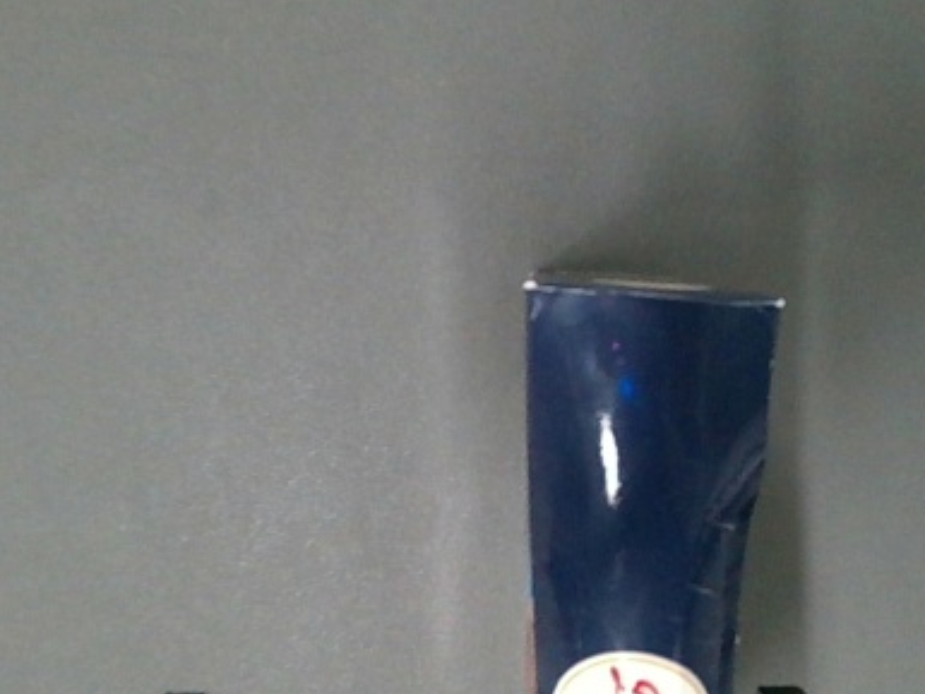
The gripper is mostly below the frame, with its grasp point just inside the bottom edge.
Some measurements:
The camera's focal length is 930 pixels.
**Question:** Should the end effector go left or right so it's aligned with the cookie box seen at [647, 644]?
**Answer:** right

